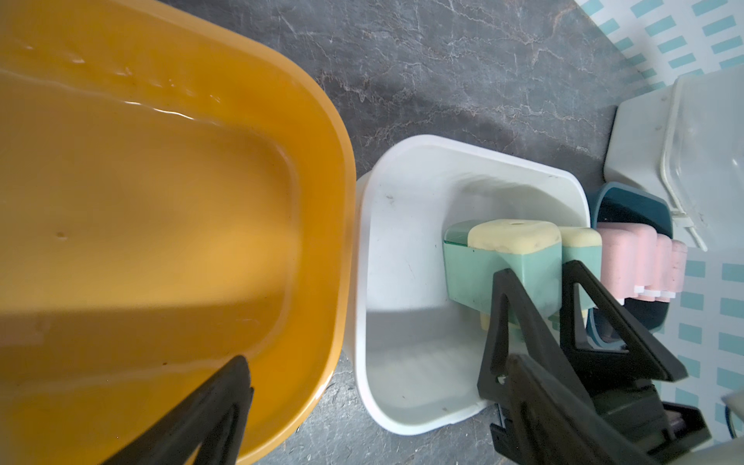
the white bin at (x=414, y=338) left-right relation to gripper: right
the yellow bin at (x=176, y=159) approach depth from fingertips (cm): 8.0
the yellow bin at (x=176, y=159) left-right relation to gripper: left
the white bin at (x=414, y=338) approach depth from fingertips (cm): 9.7
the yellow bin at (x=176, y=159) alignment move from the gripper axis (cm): 10.8 left, then 5.5 up
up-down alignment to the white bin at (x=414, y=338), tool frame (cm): 9.4 down
